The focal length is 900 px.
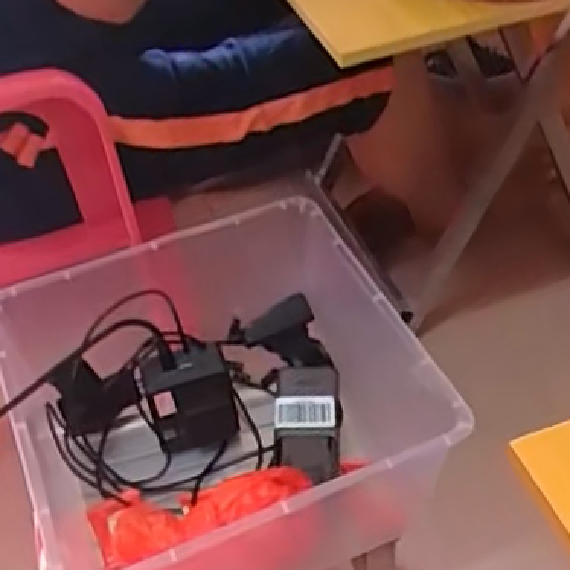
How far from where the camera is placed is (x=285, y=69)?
0.938 metres

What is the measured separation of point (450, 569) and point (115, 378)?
0.395 m

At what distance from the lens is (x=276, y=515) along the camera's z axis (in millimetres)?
594

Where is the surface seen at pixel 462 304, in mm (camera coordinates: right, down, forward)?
(267, 28, 1343)

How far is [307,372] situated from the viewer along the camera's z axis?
79.2 cm

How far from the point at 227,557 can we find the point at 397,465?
128mm

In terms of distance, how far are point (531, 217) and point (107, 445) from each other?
2.466 feet

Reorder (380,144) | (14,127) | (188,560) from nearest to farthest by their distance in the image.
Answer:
(188,560), (14,127), (380,144)

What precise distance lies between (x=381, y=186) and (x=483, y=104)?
207mm

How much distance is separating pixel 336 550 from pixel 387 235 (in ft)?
2.734

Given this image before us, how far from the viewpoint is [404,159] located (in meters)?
1.336

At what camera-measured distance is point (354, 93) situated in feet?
3.014

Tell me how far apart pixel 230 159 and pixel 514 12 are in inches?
12.33

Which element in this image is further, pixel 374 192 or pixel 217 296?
pixel 374 192

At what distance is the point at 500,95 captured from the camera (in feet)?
4.119

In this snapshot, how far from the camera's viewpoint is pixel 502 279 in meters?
1.344

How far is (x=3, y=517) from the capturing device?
1.010 m

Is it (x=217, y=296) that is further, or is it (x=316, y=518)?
(x=217, y=296)

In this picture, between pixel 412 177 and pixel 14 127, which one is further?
pixel 412 177

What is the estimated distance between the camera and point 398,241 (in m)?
1.473

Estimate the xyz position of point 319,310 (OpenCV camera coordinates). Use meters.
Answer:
(0.034, 0.025, 0.888)

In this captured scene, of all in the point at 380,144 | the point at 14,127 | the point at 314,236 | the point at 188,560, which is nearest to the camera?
the point at 188,560

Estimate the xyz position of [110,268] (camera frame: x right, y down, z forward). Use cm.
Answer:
(-15.4, -1.4, 80.7)
